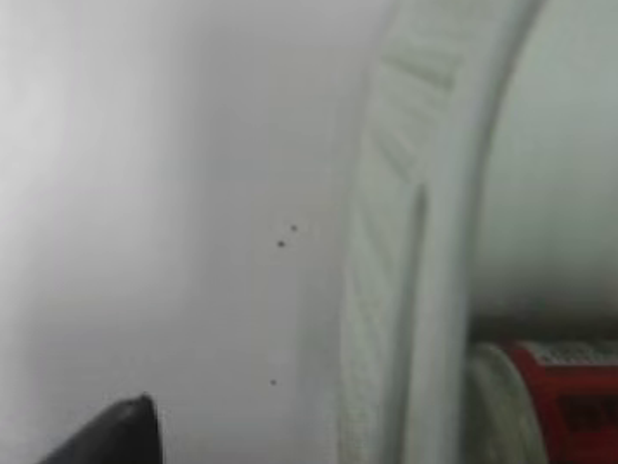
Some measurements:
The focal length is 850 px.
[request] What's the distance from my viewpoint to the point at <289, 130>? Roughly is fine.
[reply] 0.16 meters
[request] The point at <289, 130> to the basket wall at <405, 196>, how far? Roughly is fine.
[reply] 0.03 meters
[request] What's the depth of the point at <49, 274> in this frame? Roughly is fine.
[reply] 0.16 meters
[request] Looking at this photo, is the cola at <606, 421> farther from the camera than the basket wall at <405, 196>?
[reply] no
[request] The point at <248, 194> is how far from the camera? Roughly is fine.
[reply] 0.16 meters
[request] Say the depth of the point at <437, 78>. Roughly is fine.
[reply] 0.16 meters
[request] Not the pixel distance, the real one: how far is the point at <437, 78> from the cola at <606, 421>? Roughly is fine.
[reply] 0.07 meters
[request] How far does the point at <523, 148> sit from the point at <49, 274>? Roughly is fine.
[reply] 0.10 meters
